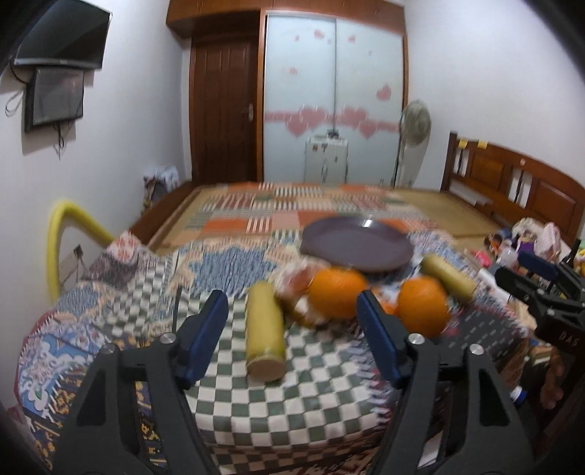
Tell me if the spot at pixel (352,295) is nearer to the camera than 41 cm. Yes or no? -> yes
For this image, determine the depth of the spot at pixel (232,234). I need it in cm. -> 82.4 cm
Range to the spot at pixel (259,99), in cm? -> 180.5 cm
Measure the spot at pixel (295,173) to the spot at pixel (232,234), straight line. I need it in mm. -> 1549 mm
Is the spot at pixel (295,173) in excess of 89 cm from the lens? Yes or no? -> yes
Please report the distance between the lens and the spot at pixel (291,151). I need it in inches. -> 83.5 in
